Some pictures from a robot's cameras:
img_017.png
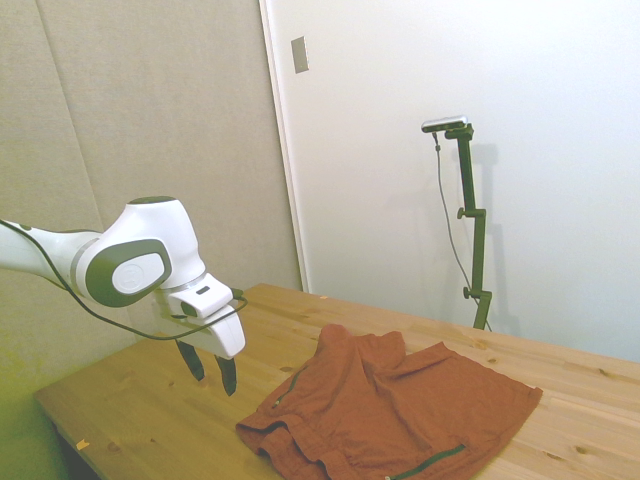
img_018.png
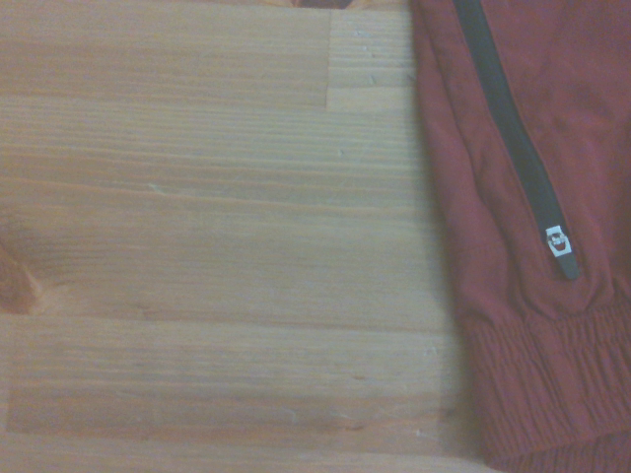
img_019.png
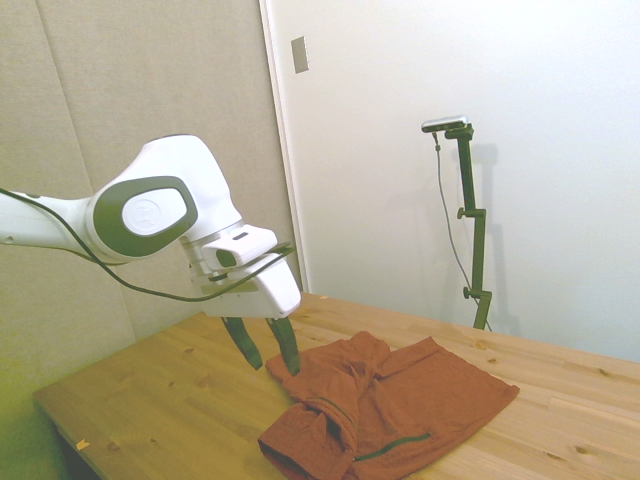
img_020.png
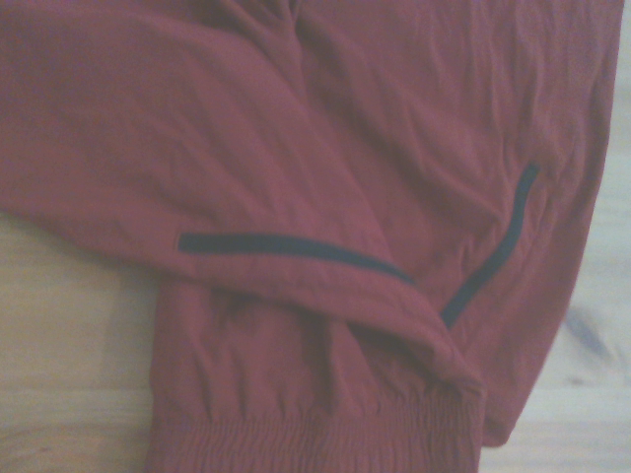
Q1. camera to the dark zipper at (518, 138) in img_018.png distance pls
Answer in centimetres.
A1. 23cm

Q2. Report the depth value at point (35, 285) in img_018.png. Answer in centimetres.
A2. 24cm

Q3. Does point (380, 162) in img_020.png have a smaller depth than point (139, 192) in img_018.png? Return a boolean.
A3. false

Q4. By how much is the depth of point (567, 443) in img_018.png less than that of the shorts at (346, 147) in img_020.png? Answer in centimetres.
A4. 9cm

